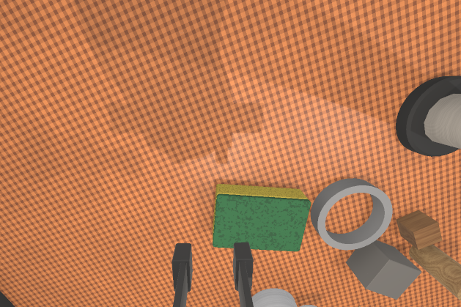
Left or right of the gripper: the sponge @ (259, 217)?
Right
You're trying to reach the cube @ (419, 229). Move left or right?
Right
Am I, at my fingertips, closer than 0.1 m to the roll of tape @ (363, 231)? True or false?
False
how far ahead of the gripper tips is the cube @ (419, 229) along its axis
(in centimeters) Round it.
12 cm
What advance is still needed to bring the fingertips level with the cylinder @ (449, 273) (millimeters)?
96 mm
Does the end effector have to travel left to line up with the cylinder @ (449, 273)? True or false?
False
